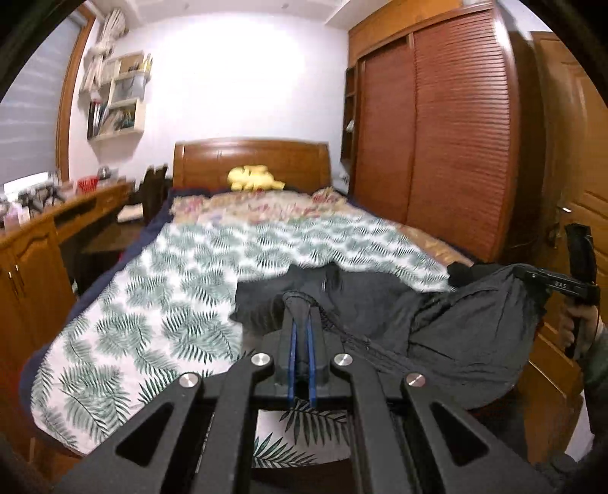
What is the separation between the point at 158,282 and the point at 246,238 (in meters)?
0.47

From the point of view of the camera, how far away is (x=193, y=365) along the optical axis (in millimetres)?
365

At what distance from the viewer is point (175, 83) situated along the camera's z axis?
57.56 inches

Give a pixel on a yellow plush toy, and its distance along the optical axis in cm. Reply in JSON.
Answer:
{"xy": [254, 179], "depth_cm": 179.1}

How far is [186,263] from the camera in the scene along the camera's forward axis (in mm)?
750

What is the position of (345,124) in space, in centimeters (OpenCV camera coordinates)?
(43.1, -129.8, 208.6)

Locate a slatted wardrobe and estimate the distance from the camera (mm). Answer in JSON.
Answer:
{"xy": [456, 144], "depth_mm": 897}

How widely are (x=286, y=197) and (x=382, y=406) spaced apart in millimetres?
1768

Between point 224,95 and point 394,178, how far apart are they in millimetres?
1636

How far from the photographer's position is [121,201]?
4.744 ft

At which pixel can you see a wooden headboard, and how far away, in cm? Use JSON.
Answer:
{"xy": [250, 159], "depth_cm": 190.7}

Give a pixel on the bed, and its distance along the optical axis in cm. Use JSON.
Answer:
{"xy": [159, 303], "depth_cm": 52.6}

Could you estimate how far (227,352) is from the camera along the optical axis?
1.358 feet

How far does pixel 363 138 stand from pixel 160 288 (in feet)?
5.91

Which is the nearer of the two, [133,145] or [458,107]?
[458,107]

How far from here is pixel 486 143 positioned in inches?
28.42

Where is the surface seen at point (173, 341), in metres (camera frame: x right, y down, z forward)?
(-0.275, 0.186, 0.418)

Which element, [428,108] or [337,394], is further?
[428,108]

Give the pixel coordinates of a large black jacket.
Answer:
(467,338)

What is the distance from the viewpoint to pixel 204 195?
168.7 centimetres

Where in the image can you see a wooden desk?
(41, 243)

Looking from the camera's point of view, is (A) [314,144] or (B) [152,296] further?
(A) [314,144]

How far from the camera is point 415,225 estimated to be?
1286 millimetres
